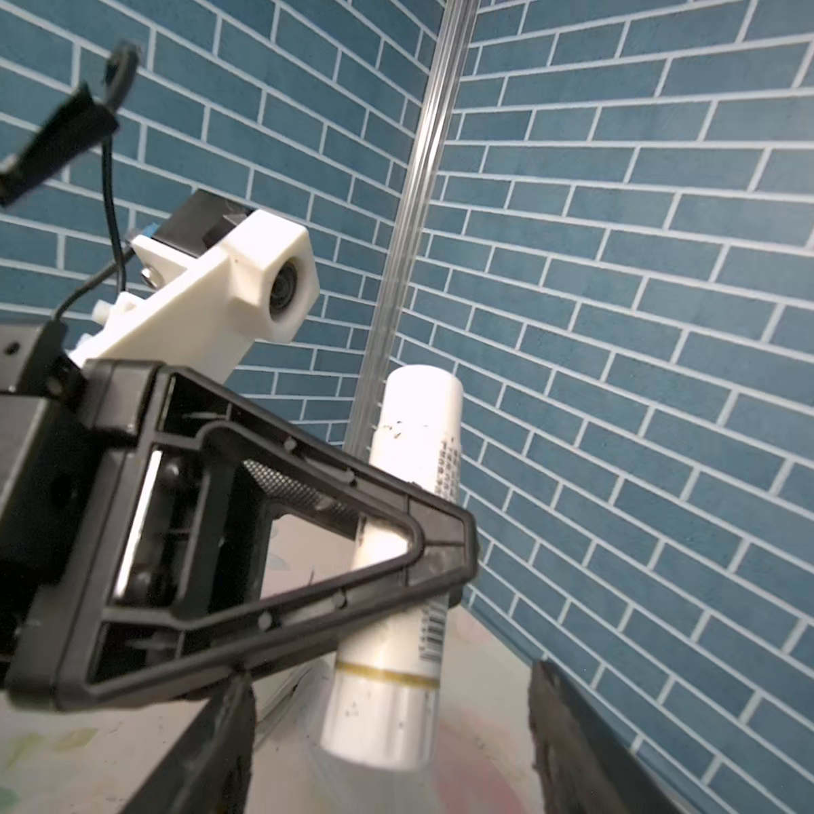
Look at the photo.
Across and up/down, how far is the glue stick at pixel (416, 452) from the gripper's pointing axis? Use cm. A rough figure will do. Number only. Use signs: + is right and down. (1, -3)
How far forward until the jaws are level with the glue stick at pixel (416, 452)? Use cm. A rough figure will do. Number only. 4
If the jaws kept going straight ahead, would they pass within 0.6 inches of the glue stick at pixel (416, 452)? nope
